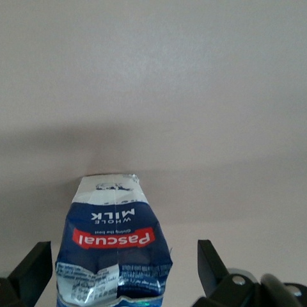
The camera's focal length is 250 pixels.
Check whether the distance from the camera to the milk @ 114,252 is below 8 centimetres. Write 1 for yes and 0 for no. 0
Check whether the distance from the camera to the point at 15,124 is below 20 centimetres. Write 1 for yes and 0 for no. 0
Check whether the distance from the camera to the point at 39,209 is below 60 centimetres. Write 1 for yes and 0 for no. 1
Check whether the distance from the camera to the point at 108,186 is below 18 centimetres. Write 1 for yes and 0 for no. 0
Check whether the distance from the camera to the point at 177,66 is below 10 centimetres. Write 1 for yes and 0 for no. 0
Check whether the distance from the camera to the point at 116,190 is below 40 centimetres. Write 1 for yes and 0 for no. 1
